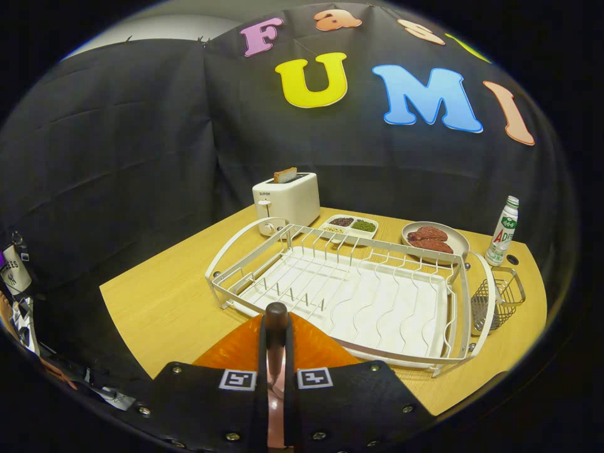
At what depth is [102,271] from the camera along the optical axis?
59.8 centimetres

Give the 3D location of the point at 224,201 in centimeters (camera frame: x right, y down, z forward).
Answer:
(-42.1, -16.5, 107.2)

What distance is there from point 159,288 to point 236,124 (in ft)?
2.949

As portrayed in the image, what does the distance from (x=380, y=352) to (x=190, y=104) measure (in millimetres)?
1259

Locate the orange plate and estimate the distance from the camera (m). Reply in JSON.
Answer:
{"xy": [233, 354], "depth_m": 0.080}

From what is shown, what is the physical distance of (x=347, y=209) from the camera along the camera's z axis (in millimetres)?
795

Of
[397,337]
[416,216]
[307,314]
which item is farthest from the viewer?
[416,216]

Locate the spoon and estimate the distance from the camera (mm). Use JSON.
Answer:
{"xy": [275, 314], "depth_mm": 109}

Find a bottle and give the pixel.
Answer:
(502, 231)

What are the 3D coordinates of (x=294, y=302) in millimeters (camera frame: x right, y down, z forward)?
(-10, 149, 332)

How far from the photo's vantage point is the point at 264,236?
585 mm

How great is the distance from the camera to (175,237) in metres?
0.895

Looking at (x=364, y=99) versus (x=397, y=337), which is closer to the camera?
(x=397, y=337)

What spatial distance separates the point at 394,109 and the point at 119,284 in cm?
106.2

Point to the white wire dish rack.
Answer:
[346,289]

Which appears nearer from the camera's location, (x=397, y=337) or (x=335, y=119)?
(x=397, y=337)

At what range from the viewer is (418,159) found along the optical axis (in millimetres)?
589

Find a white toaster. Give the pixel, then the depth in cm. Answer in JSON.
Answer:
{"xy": [285, 201], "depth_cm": 51.4}

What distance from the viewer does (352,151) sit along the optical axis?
27.44 inches

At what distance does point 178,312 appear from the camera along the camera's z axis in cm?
30.8

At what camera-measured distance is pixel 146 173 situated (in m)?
0.717

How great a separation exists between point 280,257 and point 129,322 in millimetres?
386

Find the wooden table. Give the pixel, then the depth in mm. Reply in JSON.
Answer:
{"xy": [163, 308], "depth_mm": 312}
